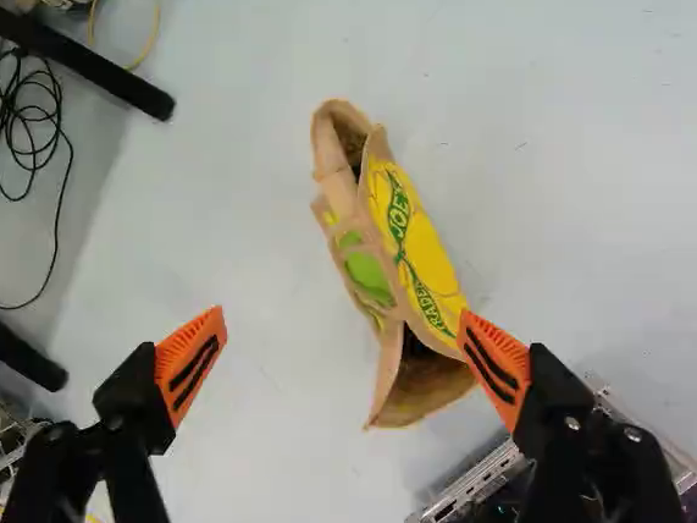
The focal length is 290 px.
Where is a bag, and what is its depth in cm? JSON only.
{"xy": [387, 253], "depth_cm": 41.4}
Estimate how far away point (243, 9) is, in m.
0.69
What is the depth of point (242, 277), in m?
0.75
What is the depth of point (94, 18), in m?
0.74
